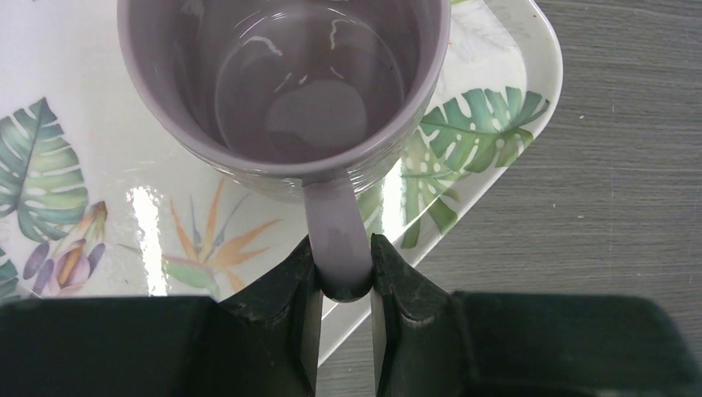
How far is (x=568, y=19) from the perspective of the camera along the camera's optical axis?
21.3cm

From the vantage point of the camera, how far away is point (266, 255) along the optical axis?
0.199 m

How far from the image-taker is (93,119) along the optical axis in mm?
176

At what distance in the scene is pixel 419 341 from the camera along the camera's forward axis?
0.164ft

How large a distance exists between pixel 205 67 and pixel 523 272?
0.220 meters

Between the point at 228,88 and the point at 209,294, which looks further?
the point at 209,294

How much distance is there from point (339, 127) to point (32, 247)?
0.168m

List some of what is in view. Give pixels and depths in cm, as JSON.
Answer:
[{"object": "mauve mug", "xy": [281, 91], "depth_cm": 17.9}, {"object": "leaf-patterned tray", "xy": [530, 50], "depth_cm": 20.2}]

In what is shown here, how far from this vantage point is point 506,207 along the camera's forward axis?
0.734ft

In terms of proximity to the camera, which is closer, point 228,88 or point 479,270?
point 228,88

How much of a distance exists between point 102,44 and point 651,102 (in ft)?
1.051

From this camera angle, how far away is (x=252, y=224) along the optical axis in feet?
0.642

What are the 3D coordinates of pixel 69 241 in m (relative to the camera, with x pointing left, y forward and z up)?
(0.145, 0.183, -0.021)

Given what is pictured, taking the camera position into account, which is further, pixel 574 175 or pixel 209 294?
pixel 574 175

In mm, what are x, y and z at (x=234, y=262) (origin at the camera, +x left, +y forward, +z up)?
(64, 197, -34)

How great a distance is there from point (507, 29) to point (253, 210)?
0.575ft

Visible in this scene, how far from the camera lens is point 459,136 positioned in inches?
8.17

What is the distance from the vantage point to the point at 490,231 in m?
0.224
